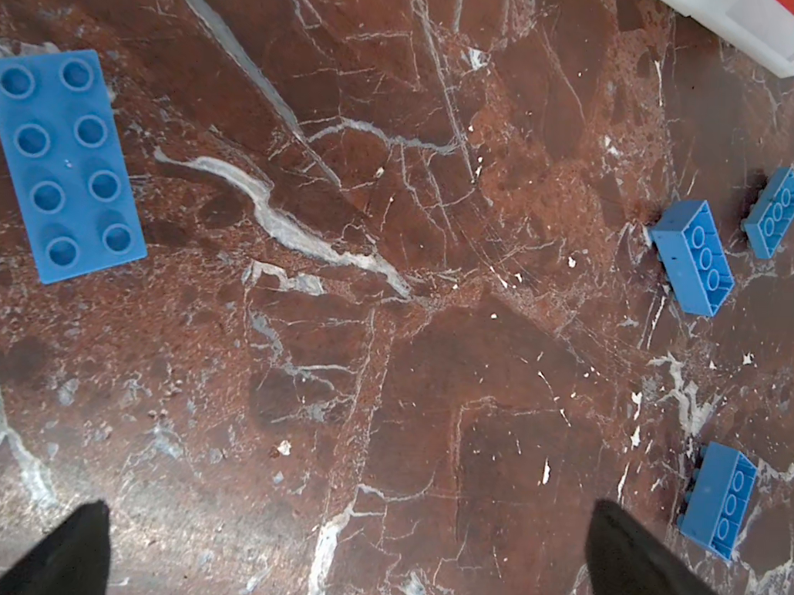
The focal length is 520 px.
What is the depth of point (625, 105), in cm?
31.9
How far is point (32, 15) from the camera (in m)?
0.17
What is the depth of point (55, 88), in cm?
15.8
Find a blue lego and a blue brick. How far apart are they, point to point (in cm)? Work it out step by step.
Blue lego: pixel (48, 90), depth ≈ 15.7 cm
Blue brick: pixel (711, 517), depth ≈ 34.5 cm
Offset across the image ≈ 39.7 cm
Depth offset = 34.5 - 15.7 = 18.8 cm
Distance = √(offset across the image² + depth offset²) = √(39.7² + 18.8²) = 43.9 cm
